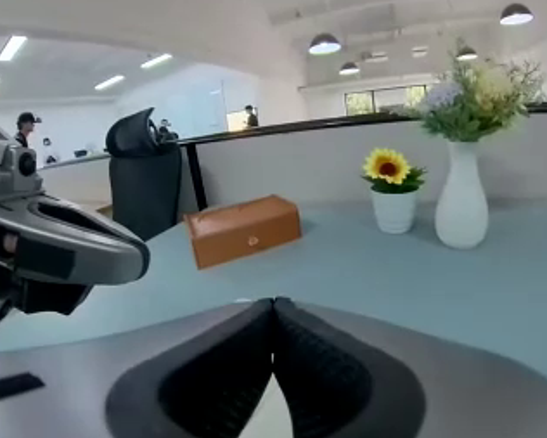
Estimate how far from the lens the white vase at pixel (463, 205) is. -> Close to 41.1 cm.
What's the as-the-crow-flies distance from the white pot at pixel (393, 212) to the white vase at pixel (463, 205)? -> It comes to 14.3 cm.
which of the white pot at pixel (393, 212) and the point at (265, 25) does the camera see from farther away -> The point at (265, 25) is the farther one.
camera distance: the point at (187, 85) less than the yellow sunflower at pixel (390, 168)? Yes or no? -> no
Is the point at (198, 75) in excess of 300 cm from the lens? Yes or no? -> yes
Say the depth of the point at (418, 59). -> Roughly 451.5 cm from the viewpoint.
